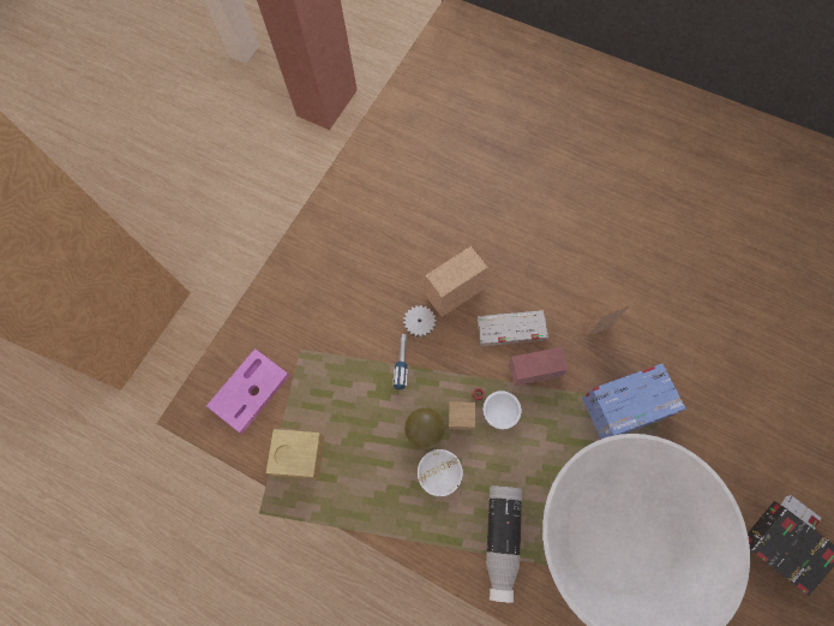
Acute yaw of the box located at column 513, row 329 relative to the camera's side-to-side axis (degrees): 5°
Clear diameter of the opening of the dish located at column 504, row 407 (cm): 4.8 cm
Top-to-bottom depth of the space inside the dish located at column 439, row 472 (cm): 1.5 cm
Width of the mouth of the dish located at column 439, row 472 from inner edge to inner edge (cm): 5.9 cm
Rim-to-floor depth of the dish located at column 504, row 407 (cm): 1.3 cm
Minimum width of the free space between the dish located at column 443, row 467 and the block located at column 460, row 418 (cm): 3.3 cm
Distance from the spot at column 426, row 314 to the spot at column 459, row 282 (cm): 9.1 cm
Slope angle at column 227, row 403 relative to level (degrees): 0°
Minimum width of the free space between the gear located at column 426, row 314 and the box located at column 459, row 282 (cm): 0.7 cm
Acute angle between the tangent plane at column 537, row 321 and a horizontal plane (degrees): 0°
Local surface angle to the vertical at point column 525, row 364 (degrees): 90°
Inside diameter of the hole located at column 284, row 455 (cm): 2.8 cm
